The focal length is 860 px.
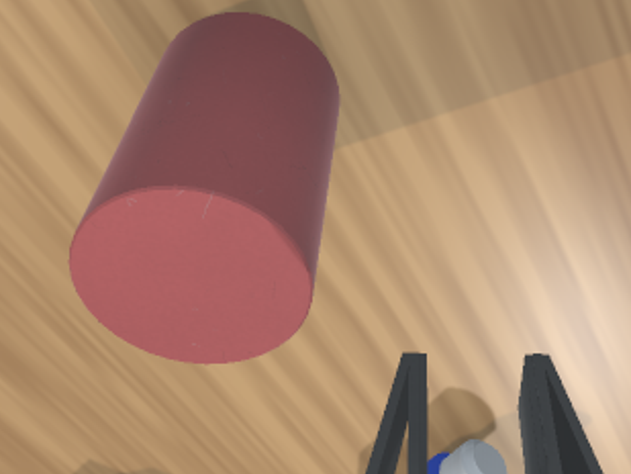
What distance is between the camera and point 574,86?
0.16 metres

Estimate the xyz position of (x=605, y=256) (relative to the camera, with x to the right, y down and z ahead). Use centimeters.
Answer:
(6.5, 0.4, 18.8)

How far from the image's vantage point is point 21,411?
0.24 metres

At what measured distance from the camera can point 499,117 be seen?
0.17 m

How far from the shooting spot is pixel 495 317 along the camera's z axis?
204 millimetres

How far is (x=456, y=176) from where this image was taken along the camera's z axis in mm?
178

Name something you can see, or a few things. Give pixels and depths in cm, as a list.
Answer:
- cylinder [215,197]: 11.9 cm

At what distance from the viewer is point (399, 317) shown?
0.678 feet

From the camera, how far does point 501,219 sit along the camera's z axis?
0.18 meters

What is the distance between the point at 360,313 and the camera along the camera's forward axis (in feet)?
0.68
